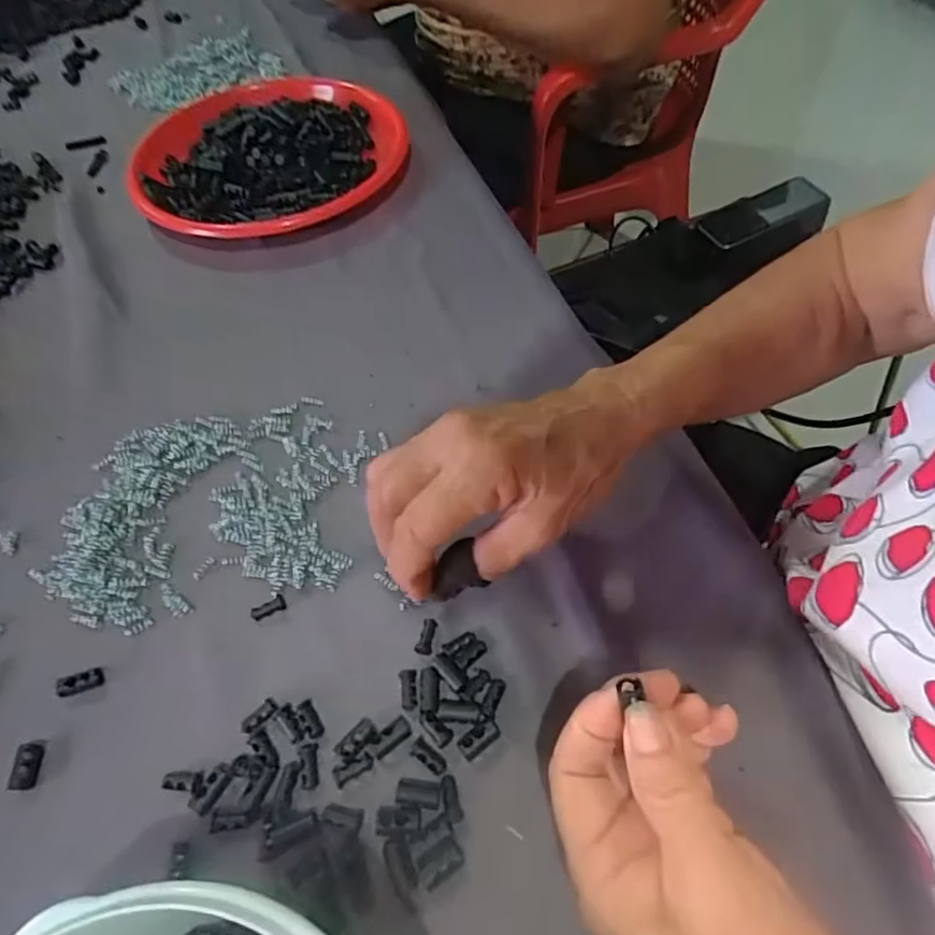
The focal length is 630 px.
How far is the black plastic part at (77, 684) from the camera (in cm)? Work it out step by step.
Opposite edges: (55, 691), (105, 675)
Physical size ≈ 2.5 cm
Size in pixels = √((105 − 55)² + (691 − 675)²) = 52 px
Distance from the camera = focal length × physical size ÷ size in pixels = 630 × 2.5 ÷ 52 = 30.3 cm
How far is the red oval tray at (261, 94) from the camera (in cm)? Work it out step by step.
Opposite edges: (127, 185), (409, 132)
Physical size ≈ 23.9 cm
Size in pixels = √((409 − 127)² + (185 − 132)²) = 287 px
Distance from the camera = focal length × physical size ÷ size in pixels = 630 × 23.9 ÷ 287 = 52.5 cm
